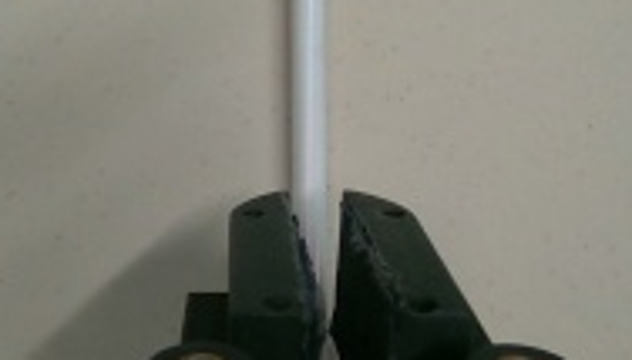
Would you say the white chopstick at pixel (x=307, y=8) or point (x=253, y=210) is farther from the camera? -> My answer is the white chopstick at pixel (x=307, y=8).
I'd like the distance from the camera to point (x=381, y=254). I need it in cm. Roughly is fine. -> Its depth is about 9 cm.
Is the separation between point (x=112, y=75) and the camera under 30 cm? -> Yes.
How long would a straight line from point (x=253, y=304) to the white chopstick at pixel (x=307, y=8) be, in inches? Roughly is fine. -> They're about 3 in apart.
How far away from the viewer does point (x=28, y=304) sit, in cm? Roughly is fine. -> The camera is 11 cm from point (x=28, y=304).
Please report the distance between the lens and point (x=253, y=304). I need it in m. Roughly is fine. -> It's about 0.08 m away.
